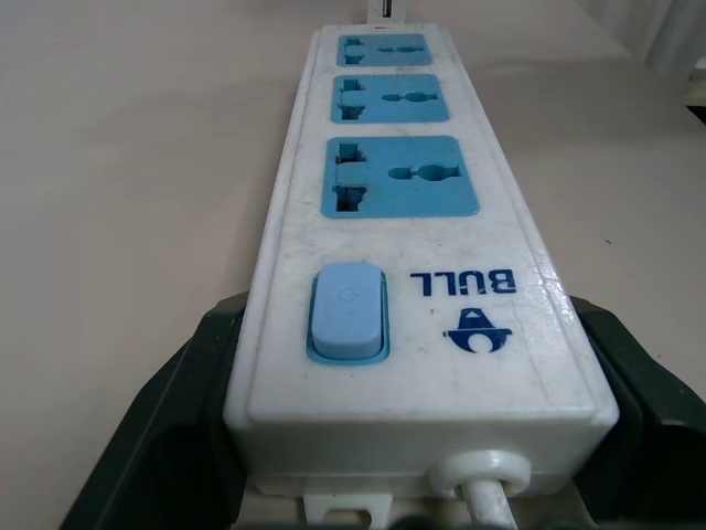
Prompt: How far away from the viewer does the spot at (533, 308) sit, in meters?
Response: 0.070 m

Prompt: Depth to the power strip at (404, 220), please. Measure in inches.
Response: 3.3 in

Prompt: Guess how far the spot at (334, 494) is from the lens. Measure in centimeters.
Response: 7.6 cm

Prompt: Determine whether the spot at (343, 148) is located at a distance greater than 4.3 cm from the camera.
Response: yes

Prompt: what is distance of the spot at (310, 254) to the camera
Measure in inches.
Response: 3.1 in

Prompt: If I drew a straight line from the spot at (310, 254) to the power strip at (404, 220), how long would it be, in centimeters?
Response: 2.0 cm

